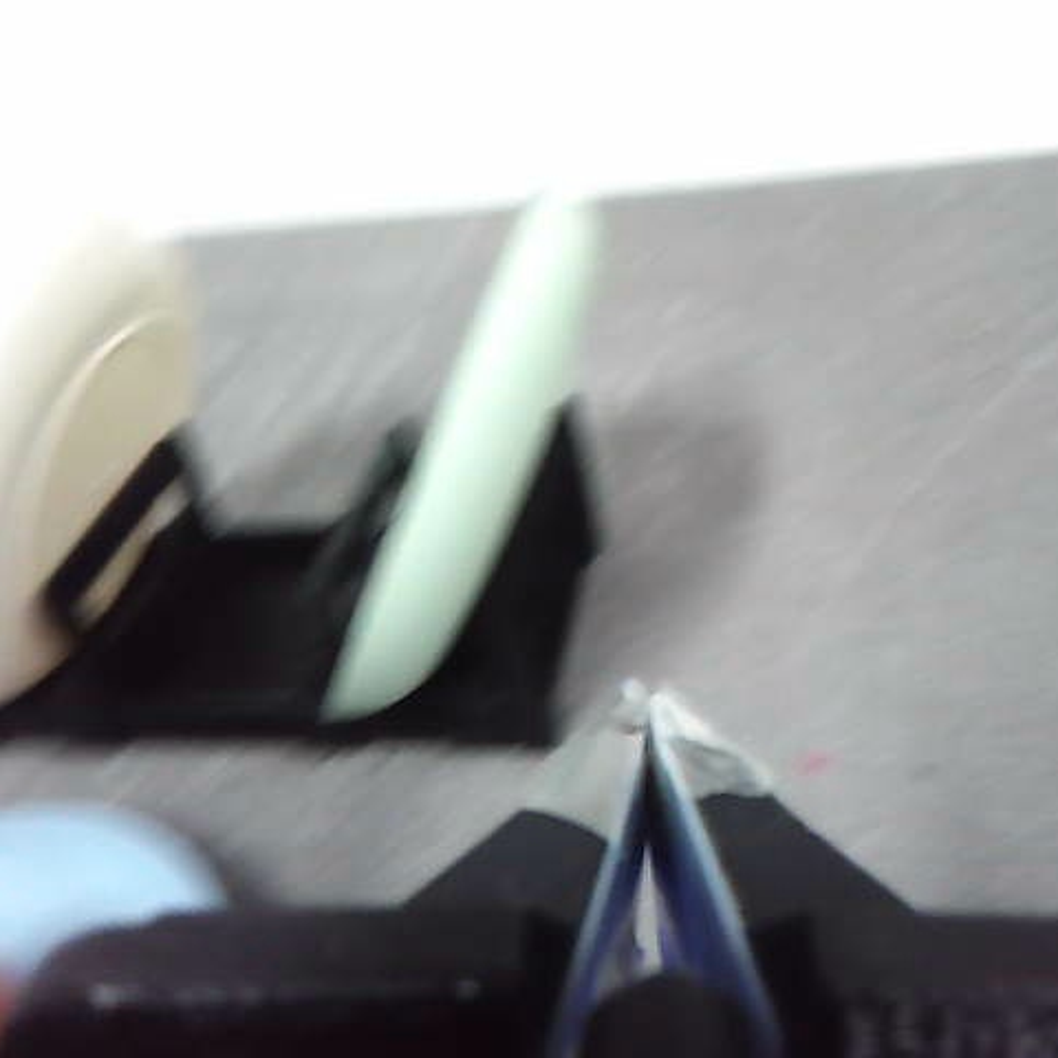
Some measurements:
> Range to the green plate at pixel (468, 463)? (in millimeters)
Roughly 263 mm.
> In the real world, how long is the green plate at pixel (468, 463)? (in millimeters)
Roughly 175 mm.
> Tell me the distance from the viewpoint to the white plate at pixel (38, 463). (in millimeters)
Roughly 321 mm.
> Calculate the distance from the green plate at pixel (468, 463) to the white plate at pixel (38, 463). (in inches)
Roughly 6.3 in.
